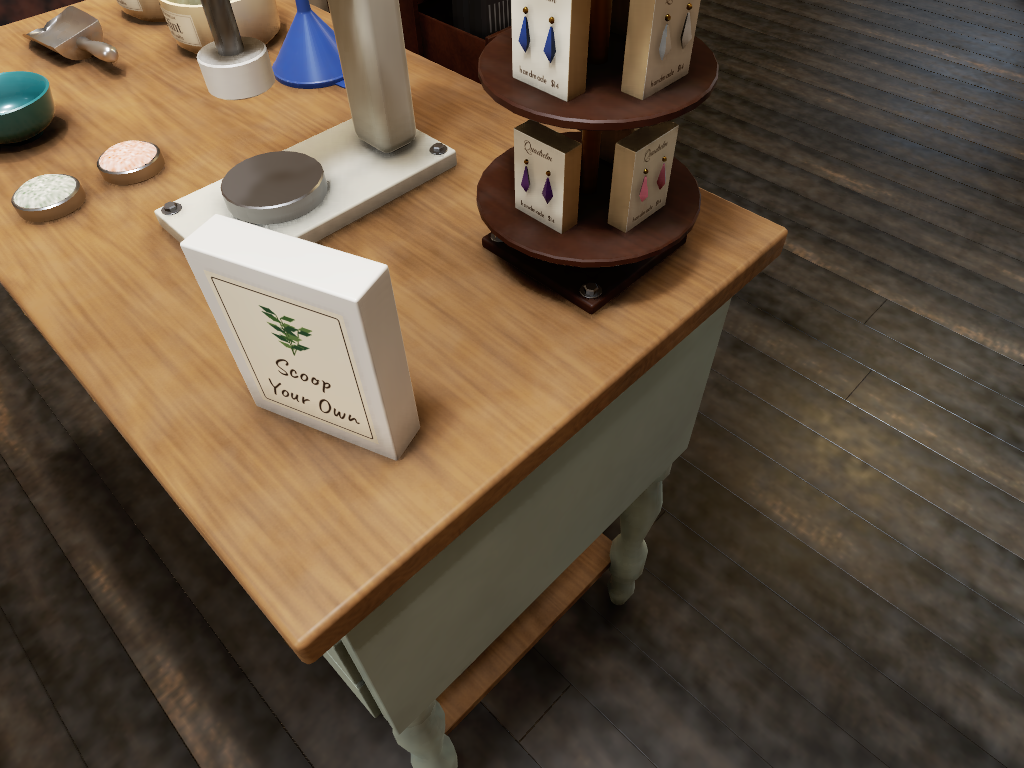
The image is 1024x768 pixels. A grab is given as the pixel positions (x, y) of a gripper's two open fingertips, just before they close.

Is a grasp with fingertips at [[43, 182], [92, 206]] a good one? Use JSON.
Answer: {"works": true}

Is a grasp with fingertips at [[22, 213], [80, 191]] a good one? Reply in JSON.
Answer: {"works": false, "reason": "too_narrow"}

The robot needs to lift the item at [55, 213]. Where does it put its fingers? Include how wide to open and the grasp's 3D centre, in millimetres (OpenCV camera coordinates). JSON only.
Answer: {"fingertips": [[7, 218], [93, 187]], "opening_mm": 86, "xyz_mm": [-479, -189, 724]}

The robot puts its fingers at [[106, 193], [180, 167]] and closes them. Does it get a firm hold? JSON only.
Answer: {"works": false, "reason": "slips"}

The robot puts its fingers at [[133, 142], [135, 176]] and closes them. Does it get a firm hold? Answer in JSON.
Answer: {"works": false, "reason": "finger_hits_object"}

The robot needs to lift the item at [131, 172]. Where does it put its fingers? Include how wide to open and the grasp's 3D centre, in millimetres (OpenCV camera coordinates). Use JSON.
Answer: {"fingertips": [[93, 179], [172, 155]], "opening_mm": 85, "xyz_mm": [-415, -238, 765]}

